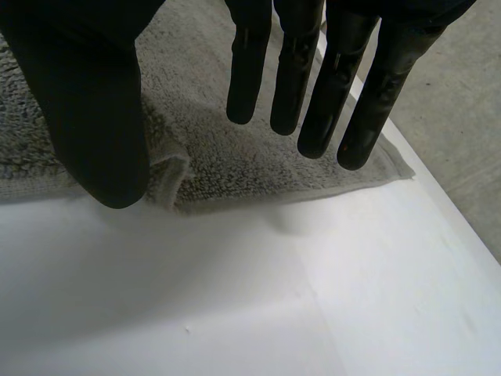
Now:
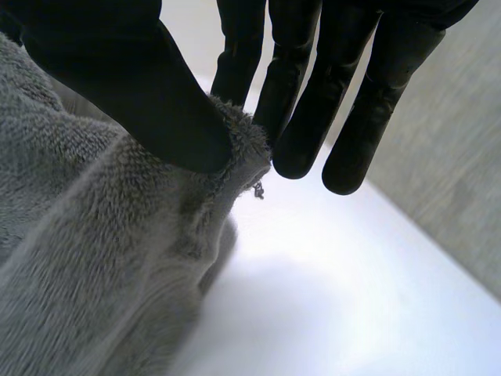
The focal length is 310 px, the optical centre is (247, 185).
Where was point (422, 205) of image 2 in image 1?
[461, 177]
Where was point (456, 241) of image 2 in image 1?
[489, 220]
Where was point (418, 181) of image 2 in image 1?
[464, 151]
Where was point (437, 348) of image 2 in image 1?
[476, 299]
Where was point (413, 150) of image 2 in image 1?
[470, 118]
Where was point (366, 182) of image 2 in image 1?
[405, 142]
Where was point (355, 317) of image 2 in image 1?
[407, 238]
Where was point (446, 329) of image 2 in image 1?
[480, 287]
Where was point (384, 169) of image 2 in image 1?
[429, 133]
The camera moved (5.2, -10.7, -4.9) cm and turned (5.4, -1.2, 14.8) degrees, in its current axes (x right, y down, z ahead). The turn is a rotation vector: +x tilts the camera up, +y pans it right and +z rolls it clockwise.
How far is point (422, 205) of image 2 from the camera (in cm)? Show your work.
Match in image 1: (461, 177)
Lens distortion: small
Without the rotation = (461, 177) rotated by (-5.4, 1.2, -14.8) degrees = (464, 150)
Disparity in y = 150 - 205 = -55 px
Pixels from centre = 150 - 185 = -35 px
Depth = (focal length * move down - pixels from centre * move ahead) / disparity = (310 * (-10.7) - (-35) * (-4.9)) / (-55) = (-3317 - 171.5) / (-55) = -3488.5 / (-55) = 63.4 cm
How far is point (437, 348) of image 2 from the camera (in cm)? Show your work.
Match in image 1: (476, 299)
Lens distortion: small
Without the rotation = (476, 299) rotated by (-5.4, 1.2, -14.8) degrees = (520, 268)
Disparity in x = 520 - 437 = 83 px
Pixels from centre = 520 - 247 = 273 px
Depth = (focal length * move right - pixels from centre * move ahead) / disparity = (310 * 5.2 - 273 * (-4.9)) / 83 = (1612 - (-1337.7)) / 83 = 2949.7 / 83 = 35.5 cm
